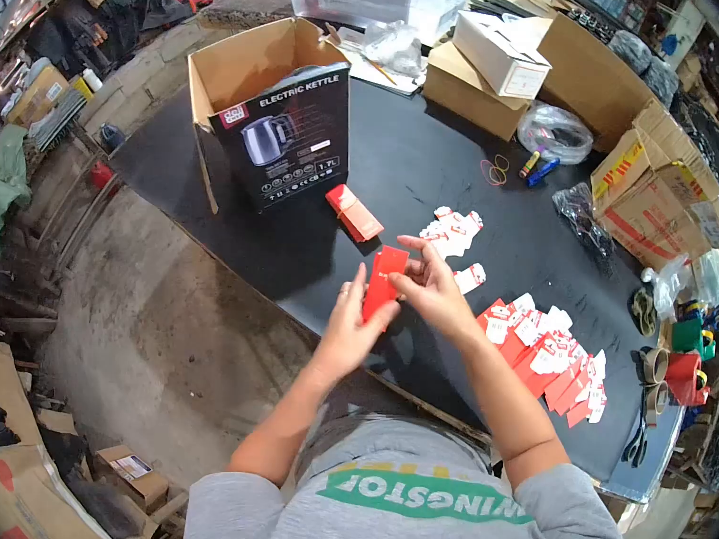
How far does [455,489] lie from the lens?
21.9 centimetres

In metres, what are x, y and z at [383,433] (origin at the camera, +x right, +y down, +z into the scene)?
(0.036, 0.238, 0.375)

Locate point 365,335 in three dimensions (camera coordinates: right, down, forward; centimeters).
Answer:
(0.7, 7.6, 33.0)

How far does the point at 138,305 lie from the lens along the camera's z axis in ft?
3.802

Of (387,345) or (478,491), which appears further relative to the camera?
(387,345)

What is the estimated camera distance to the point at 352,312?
33.9 centimetres

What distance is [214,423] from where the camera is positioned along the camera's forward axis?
1001mm

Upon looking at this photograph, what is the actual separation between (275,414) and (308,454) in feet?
0.570

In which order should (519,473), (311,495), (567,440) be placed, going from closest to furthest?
(311,495), (519,473), (567,440)

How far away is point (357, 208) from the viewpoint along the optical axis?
454 mm

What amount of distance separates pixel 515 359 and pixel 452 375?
110 mm

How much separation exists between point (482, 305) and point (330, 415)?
31.6 cm

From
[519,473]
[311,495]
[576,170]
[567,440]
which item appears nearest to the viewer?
[311,495]

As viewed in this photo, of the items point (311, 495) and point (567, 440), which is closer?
point (311, 495)

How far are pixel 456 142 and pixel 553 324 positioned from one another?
402 mm

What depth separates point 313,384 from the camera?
0.984 ft

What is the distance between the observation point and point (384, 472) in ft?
0.795

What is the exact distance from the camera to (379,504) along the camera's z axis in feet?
0.668

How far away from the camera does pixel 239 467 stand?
11.52 inches

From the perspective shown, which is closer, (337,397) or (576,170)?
(337,397)

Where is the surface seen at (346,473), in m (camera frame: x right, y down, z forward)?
(-0.012, 0.209, 0.245)

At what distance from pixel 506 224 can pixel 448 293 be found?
0.266m

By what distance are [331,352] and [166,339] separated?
121.2 cm
